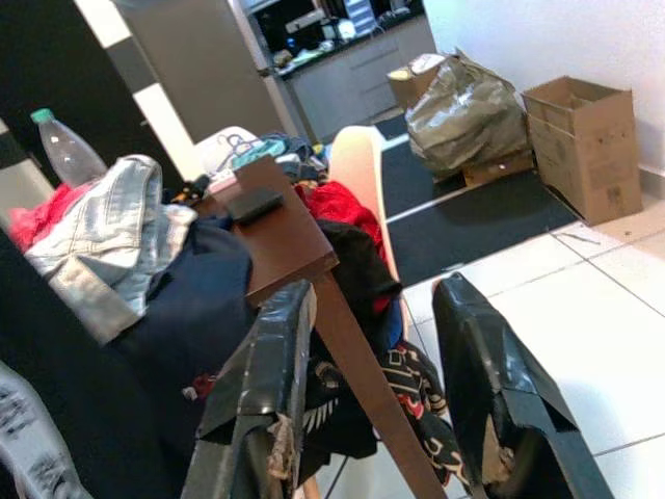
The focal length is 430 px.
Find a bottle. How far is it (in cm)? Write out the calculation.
Pixel: (68, 152)
Endpoints: (49, 159), (78, 135)
Apparent span = √((78 - 49)² + (159 - 135)²) = 38 px
Actual span ≈ 7.4 cm
Depth = focal length × actual span / apparent span = 430 × 7.4 / 38 = 83.7 cm
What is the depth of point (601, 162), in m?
1.201
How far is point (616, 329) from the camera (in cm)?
95.9
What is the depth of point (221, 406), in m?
0.066
